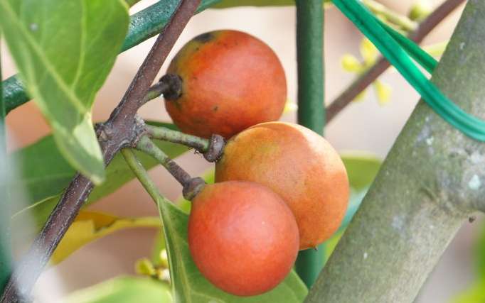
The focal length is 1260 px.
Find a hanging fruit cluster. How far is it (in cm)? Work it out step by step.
Location: (252, 164)
Edge pixels: (220, 30), (279, 282)
Span in the image = √((279 − 220)² + (282 − 30)²) = 259 px
Real span ≈ 3.8 cm
Depth = focal length × real span ÷ span in the image = 1260 × 3.8 ÷ 259 = 18.5 cm
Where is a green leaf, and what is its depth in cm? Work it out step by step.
Location: (60, 174)
Edge pixels: (11, 197), (186, 147)
Span in the image = √((186 − 11)² + (197 − 147)²) = 182 px
Real span ≈ 3.4 cm
Depth = focal length × real span ÷ span in the image = 1260 × 3.4 ÷ 182 = 23.5 cm
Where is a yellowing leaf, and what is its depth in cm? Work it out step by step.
Location: (96, 230)
Edge pixels: (55, 250), (158, 218)
Span in the image = √((158 − 55)² + (250 − 218)²) = 108 px
Real span ≈ 2.2 cm
Depth = focal length × real span ÷ span in the image = 1260 × 2.2 ÷ 108 = 25.7 cm
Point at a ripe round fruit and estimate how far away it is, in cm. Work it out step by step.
Location: (292, 174)
Edge pixels: (240, 133), (343, 214)
Span in the image = √((343 − 240)² + (214 − 133)²) = 131 px
Real span ≈ 2.0 cm
Depth = focal length × real span ÷ span in the image = 1260 × 2.0 ÷ 131 = 19.2 cm
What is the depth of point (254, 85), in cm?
19.5
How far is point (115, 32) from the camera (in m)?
0.164
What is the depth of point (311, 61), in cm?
23.2
